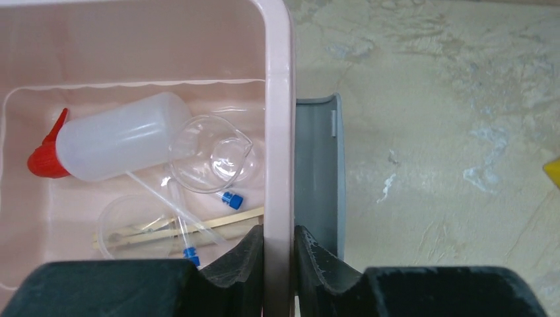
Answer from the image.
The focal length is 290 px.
**How far into the scene is the spot at (414, 147), counting from the camera? Tell me briefly.**
The spot at (414, 147) sits about 25.9 centimeters away.

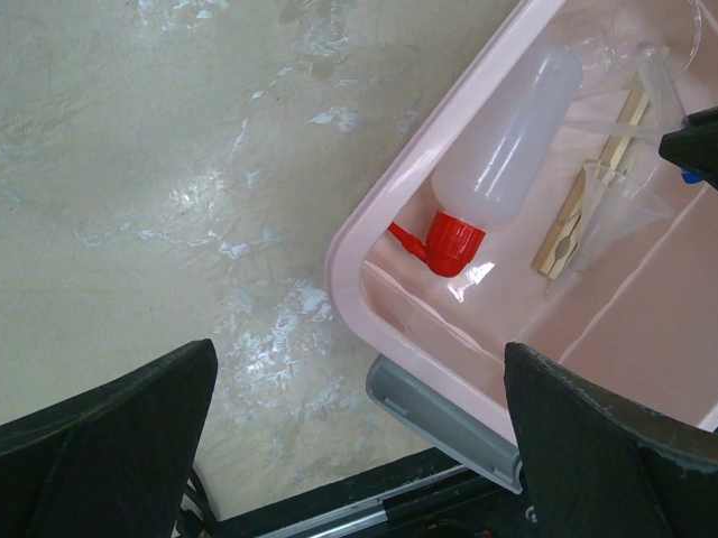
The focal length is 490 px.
**How far into the scene is the spot at (230, 487), counting from the camera? Tell me briefly.**
The spot at (230, 487) sits about 36.6 centimeters away.

